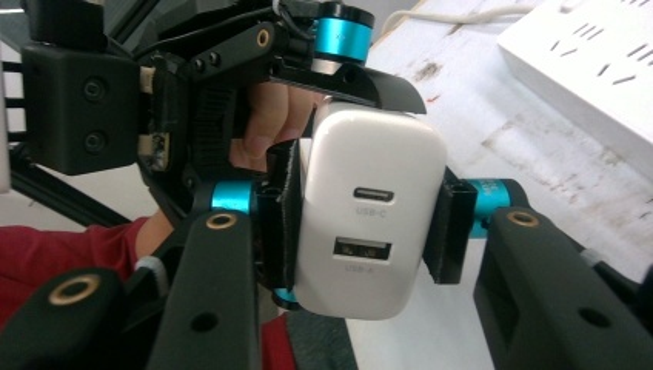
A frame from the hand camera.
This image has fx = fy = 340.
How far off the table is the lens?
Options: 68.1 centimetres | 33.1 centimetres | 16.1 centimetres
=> 16.1 centimetres
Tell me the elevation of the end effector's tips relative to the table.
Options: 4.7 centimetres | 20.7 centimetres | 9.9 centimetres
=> 9.9 centimetres
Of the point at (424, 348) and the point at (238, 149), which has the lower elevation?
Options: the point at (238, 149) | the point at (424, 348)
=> the point at (424, 348)
